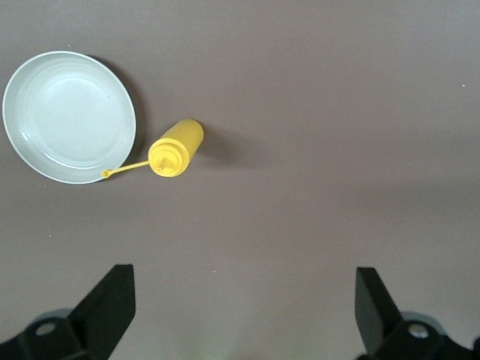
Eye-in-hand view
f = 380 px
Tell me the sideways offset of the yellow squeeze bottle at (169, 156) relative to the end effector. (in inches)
left 4.1 in
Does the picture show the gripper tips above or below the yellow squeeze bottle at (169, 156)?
below
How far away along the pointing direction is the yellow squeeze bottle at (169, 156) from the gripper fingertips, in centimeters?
~26.9 cm
